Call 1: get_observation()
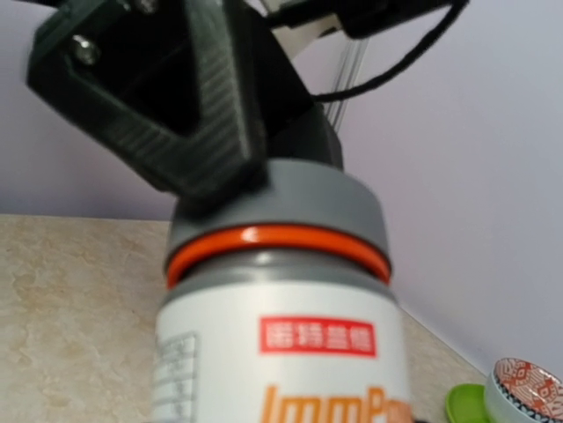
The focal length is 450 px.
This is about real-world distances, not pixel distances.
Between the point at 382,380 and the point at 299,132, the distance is 109 millimetres.
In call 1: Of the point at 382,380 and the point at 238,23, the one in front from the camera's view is the point at 382,380.
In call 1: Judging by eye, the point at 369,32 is 156 millimetres from the camera.
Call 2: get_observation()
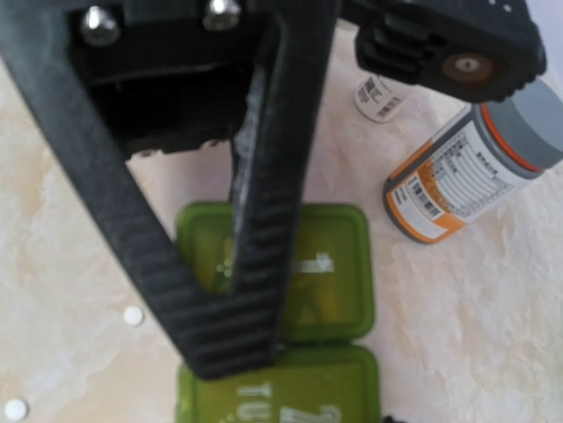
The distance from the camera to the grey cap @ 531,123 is 183 millimetres.
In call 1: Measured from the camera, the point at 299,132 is 163 millimetres away.
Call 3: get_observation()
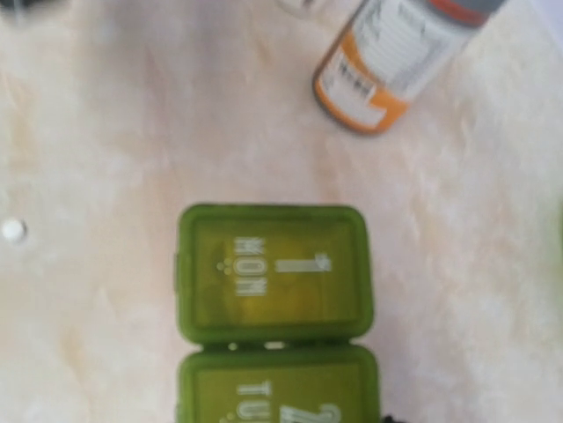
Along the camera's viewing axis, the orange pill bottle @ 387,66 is 194 millimetres out.
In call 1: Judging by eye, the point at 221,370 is 66 millimetres from the camera.
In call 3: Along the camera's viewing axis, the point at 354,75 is 208 millimetres out.
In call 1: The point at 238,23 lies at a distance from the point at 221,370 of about 77 millimetres.
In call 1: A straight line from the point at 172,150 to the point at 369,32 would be 103 millimetres long.
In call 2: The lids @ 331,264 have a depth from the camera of 92 millimetres.
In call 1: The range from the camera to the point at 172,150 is 87 millimetres.
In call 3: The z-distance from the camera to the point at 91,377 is 148 millimetres.
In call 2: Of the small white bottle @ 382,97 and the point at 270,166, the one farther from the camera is the small white bottle @ 382,97.
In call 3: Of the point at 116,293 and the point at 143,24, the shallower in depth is the point at 116,293.
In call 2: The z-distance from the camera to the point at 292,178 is 77 millimetres.
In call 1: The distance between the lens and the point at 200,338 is 70 millimetres.
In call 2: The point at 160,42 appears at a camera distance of 74 millimetres.
